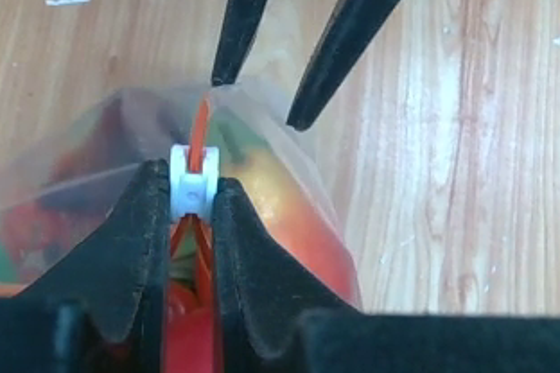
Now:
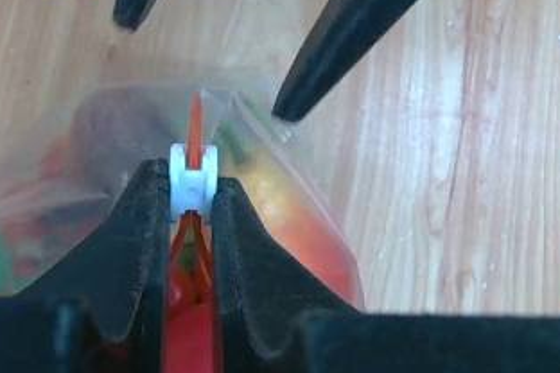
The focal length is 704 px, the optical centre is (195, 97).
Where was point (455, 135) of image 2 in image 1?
[453, 139]
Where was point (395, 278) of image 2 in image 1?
[398, 283]
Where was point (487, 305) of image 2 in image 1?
[489, 308]
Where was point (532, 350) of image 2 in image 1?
on the gripper
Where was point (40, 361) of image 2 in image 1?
on the gripper
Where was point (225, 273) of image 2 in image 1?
on the gripper
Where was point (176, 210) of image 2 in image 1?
on the gripper
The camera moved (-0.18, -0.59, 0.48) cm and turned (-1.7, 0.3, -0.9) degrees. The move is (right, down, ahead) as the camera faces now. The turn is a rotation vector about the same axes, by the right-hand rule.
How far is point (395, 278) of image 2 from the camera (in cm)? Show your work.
Match in image 1: (398, 283)
Lens distortion: small
With the camera's turn undone = (398, 283) rotated by (1.7, -0.3, 0.9) degrees = (390, 264)
Shift in y = 264 − 278 = -14 px
Pixels from centre = 264 − 97 = 167 px
Depth = (focal length × move down − pixels from centre × move ahead) ÷ shift = (704 × (-0.59) − 167 × 0.48) ÷ (-14) = (-415.36 − 80.16) ÷ (-14) = -495.52 ÷ (-14) = 35.4 cm
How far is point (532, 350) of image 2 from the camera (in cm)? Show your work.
Match in image 1: it moves with the camera, so can't triangulate
Depth by eye ≈ 3.3 cm
